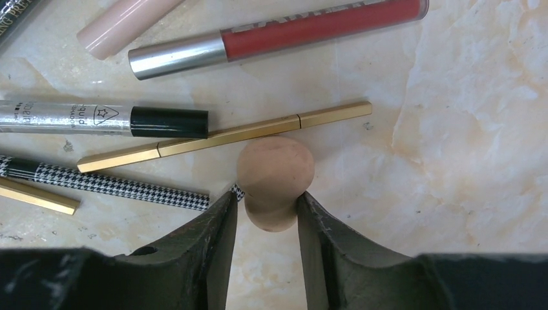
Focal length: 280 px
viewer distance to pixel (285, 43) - 0.123 m
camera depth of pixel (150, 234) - 0.170 m
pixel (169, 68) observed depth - 0.119 m
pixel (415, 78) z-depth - 0.152 m
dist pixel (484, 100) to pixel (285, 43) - 0.130 m
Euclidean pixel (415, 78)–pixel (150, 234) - 0.178 m
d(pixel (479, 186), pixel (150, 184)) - 0.222 m
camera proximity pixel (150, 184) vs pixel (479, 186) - pixel (150, 184)
